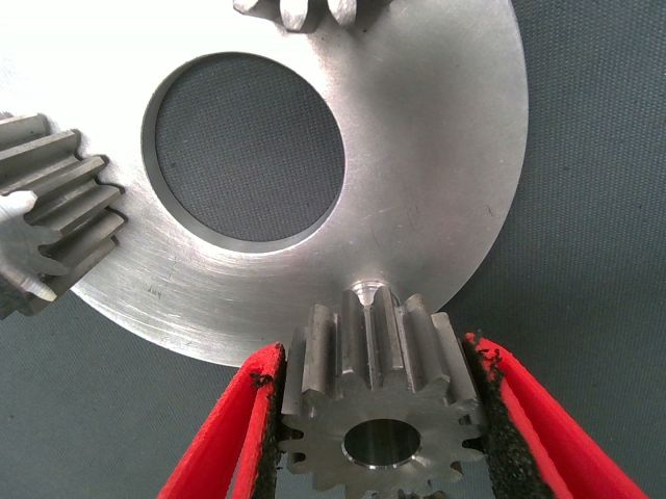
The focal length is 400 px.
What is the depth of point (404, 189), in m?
0.10
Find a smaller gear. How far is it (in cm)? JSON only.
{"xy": [380, 400], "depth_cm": 7.3}
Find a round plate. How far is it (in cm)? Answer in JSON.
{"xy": [438, 156], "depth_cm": 9.7}
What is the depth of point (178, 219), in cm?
10.8
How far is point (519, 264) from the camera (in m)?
0.12
